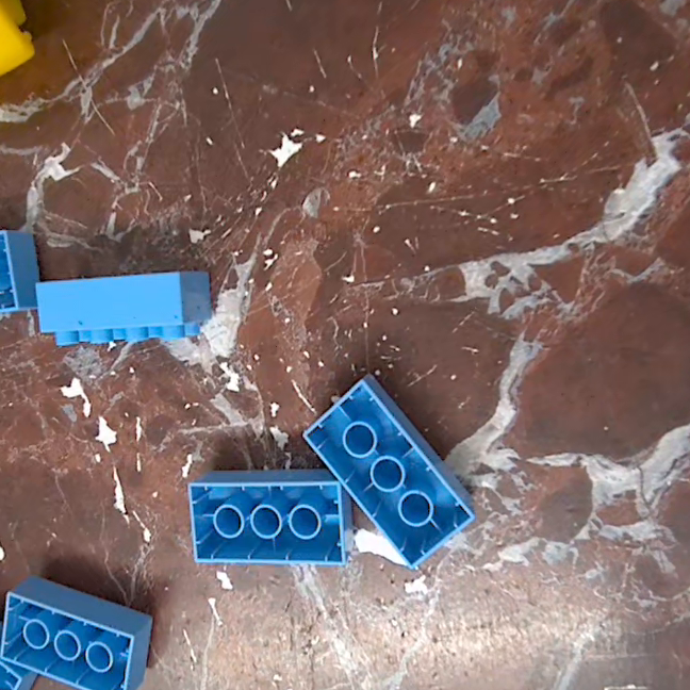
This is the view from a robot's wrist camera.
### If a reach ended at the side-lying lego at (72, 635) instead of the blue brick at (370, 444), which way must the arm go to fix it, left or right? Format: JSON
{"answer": "right"}

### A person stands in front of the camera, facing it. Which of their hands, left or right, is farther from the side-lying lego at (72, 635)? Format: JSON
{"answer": "left"}

